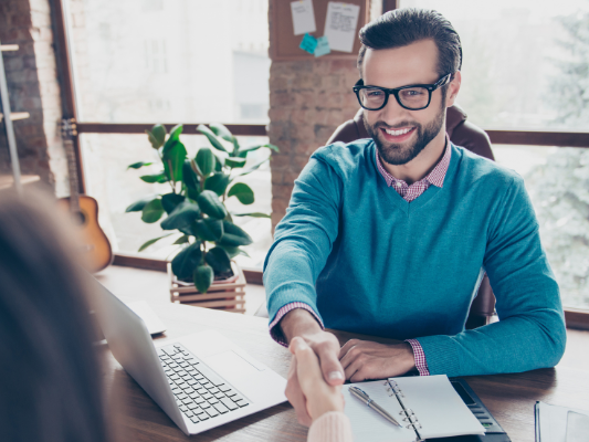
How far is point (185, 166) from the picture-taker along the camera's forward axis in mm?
2187

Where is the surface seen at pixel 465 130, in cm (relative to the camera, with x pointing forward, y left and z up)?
(154, -51, 27)

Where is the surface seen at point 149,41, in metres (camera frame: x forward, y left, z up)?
(3.06, 0.93, 1.15)

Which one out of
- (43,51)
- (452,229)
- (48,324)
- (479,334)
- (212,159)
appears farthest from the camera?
(43,51)

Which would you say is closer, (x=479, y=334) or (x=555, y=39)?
(x=479, y=334)

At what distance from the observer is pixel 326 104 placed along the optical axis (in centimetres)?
259

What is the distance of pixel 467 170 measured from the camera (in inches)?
53.4

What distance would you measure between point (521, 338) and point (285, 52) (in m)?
1.97

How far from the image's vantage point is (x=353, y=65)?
2.51 m

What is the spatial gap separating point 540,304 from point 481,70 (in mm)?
1827

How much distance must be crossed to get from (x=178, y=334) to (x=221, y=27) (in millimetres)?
2320

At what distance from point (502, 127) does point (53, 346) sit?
2711mm

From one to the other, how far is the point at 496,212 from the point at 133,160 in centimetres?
255

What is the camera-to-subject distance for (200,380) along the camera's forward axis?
0.94 m

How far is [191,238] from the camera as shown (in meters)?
3.04

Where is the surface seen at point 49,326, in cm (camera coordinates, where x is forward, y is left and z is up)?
(28, 14, -6)

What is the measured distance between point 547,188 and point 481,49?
30.8 inches

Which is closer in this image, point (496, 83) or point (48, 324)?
point (48, 324)

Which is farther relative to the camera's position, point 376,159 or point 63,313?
point 376,159

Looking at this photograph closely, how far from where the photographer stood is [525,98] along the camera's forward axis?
8.53ft

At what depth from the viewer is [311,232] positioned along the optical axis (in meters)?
1.24

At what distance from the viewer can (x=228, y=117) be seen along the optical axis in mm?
2991

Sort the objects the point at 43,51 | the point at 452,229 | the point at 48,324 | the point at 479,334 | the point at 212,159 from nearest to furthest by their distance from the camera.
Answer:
the point at 48,324 → the point at 479,334 → the point at 452,229 → the point at 212,159 → the point at 43,51
